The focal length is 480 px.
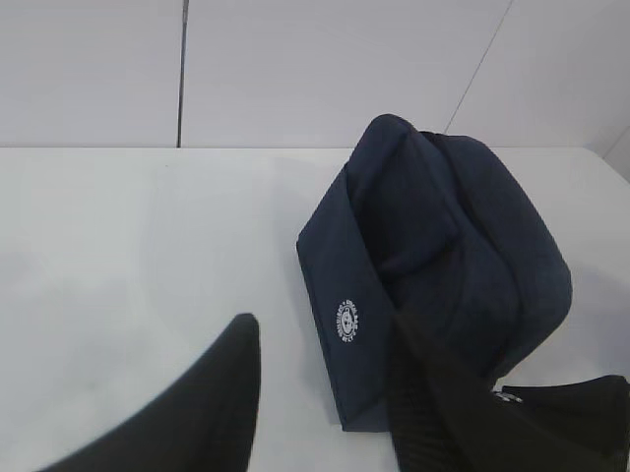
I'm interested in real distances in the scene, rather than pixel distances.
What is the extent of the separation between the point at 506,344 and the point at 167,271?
30.3 cm

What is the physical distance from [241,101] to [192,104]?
0.189 feet

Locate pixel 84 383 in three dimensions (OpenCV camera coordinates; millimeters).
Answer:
(-176, 125, 374)

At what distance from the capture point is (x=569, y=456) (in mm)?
64

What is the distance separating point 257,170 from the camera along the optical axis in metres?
0.602

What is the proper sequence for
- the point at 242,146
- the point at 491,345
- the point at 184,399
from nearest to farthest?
1. the point at 184,399
2. the point at 491,345
3. the point at 242,146

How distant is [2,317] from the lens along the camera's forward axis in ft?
1.296

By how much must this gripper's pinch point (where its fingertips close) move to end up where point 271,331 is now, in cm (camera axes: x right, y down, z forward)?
(-4.2, 7.1, 32.5)

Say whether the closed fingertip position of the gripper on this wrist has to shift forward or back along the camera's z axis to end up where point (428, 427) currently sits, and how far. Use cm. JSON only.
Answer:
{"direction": "back", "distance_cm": 3.8}

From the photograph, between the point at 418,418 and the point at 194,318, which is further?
the point at 194,318

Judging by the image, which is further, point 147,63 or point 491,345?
point 147,63

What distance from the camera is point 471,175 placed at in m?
0.377

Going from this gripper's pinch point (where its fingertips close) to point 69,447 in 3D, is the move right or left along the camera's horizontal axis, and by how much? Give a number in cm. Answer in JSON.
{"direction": "left", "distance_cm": 17.4}

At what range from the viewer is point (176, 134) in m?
0.586

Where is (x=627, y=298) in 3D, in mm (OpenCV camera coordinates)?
(385, 96, 601)

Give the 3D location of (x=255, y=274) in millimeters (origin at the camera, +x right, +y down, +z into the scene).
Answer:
(-60, 55, 487)

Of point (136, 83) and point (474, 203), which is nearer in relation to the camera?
point (474, 203)

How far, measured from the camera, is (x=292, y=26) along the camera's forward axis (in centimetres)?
53.0

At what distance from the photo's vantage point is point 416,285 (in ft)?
1.139

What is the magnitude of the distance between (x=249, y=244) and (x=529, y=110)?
1.663 ft

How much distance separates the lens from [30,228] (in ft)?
1.508

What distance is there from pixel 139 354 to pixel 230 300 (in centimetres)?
9.4

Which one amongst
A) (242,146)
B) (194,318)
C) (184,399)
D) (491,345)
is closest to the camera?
(184,399)

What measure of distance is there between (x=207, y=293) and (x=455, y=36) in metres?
0.435

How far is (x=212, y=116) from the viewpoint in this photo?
1.917 ft

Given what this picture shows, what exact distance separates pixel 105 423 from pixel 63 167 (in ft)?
0.948

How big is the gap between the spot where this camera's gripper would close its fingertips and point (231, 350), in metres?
0.031
